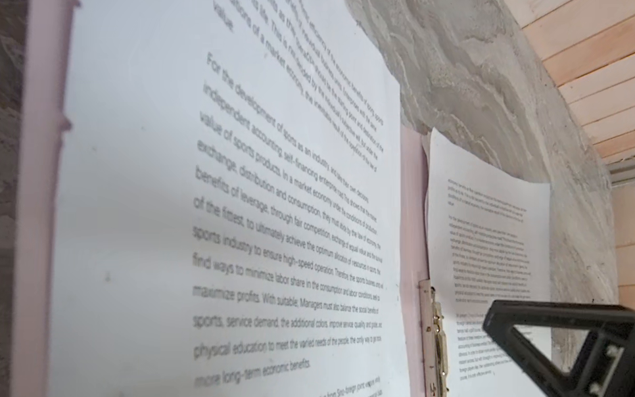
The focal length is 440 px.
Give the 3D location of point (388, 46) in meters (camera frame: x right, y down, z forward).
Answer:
(0.052, -0.097, 0.329)

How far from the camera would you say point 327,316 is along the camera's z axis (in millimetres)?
198

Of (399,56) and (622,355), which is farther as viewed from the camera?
(399,56)

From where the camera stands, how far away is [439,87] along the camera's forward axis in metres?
0.37

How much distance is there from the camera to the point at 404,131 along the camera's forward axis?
12.58 inches

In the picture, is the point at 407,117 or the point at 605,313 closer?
the point at 605,313

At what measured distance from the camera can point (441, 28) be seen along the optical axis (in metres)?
0.40

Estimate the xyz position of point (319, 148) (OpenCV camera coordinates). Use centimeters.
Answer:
(0.2, -2.0, 21.4)

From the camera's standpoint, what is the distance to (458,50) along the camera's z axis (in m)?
0.41

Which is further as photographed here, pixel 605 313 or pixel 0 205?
pixel 605 313

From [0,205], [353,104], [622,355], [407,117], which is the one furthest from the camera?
[407,117]

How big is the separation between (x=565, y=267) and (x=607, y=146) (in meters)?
0.37

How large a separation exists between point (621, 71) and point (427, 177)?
50.0 cm

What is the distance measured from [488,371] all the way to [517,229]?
14.9 cm

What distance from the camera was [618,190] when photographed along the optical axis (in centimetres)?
82.5

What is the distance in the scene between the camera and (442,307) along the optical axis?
303mm

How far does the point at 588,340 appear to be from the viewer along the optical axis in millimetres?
224

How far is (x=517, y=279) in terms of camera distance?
0.41 m

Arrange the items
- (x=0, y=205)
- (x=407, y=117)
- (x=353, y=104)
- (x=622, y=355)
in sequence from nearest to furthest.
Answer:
(x=0, y=205) → (x=622, y=355) → (x=353, y=104) → (x=407, y=117)

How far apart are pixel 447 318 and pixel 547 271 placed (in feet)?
0.79

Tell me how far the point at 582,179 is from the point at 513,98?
0.25m

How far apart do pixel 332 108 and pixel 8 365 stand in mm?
171

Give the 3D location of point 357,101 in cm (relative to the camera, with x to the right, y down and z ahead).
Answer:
(2.5, -5.1, 27.3)
